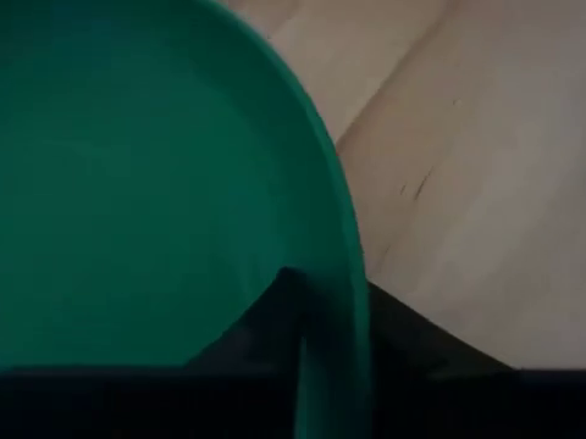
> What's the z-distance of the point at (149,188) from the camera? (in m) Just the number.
0.113
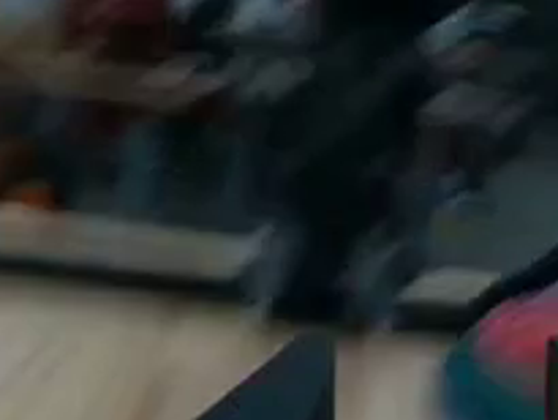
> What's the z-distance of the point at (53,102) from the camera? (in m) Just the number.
3.517
